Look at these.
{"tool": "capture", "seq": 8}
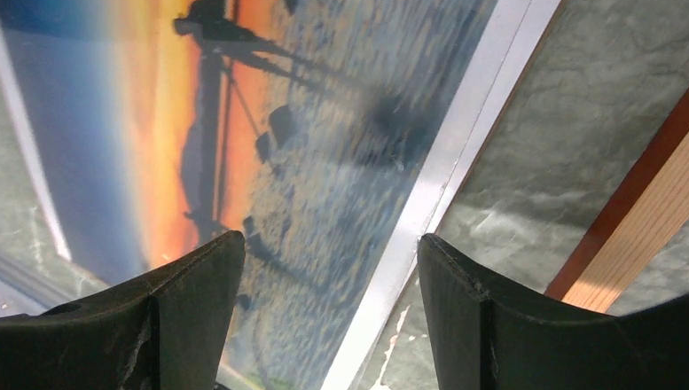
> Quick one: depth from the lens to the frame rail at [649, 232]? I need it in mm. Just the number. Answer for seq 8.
119
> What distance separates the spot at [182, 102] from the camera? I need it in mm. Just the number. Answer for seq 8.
198
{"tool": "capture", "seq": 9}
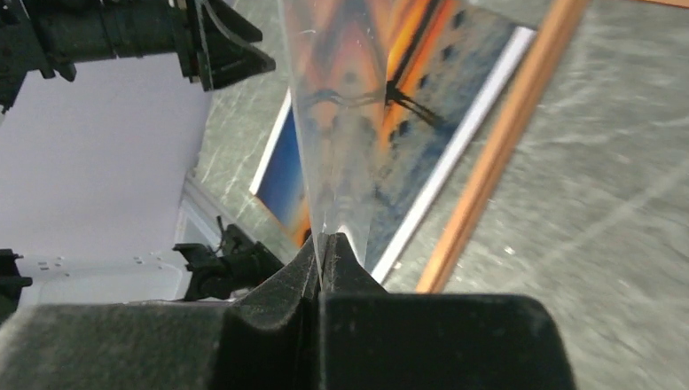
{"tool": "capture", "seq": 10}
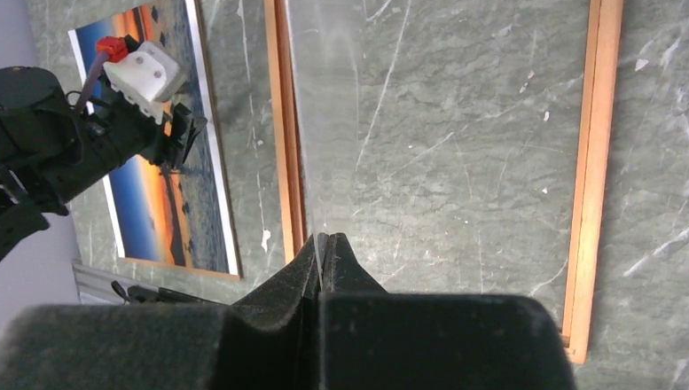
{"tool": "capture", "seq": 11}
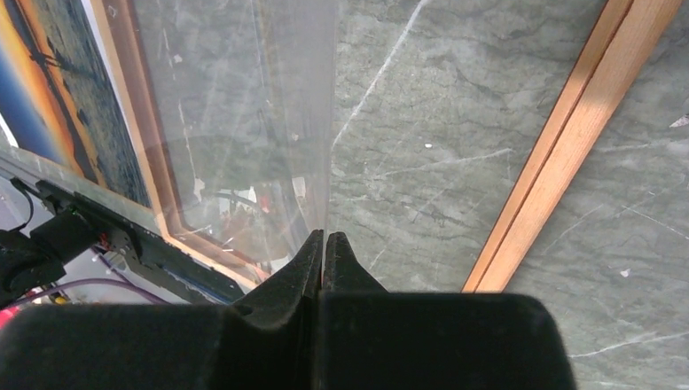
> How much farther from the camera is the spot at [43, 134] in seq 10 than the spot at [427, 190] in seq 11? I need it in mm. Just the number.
48
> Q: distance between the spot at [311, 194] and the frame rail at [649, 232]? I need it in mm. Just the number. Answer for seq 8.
134
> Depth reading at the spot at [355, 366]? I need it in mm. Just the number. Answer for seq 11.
30
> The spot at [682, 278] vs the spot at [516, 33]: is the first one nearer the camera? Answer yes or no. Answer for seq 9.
Yes
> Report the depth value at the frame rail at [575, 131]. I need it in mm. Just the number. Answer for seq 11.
185
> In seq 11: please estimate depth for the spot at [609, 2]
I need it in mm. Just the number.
155
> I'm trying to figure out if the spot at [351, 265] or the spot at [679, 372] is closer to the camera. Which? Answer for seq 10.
spot at [351, 265]
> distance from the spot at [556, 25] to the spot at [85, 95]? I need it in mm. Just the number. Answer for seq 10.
420
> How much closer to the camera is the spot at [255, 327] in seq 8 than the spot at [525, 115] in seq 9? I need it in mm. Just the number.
95
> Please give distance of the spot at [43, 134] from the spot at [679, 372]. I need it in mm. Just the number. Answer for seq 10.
570
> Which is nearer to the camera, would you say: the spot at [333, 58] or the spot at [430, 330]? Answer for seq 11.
spot at [430, 330]
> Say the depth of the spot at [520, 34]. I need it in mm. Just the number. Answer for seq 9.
377
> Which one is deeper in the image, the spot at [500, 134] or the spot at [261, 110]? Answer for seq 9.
spot at [261, 110]
